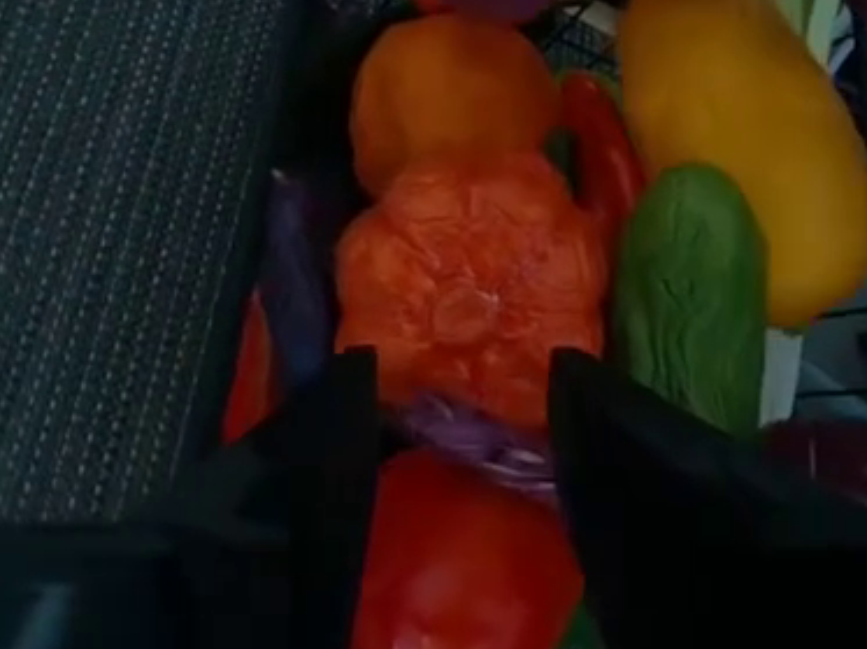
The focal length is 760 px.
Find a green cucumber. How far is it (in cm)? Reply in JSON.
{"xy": [691, 298], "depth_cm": 17.4}
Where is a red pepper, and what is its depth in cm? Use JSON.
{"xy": [459, 578], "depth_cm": 16.1}
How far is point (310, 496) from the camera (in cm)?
6.4
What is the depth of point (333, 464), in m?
0.071
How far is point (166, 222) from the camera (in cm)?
27.7
